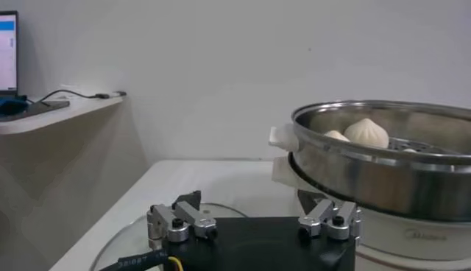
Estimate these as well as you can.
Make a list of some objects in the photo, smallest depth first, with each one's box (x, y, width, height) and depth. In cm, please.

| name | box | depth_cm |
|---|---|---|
| metal steamer pot | [281, 100, 190, 122] | 23.0 |
| white electric cooker | [272, 157, 199, 114] | 27.2 |
| white steamed bun | [325, 130, 25, 11] | 36.8 |
| white steamed bun | [344, 119, 45, 29] | 42.0 |

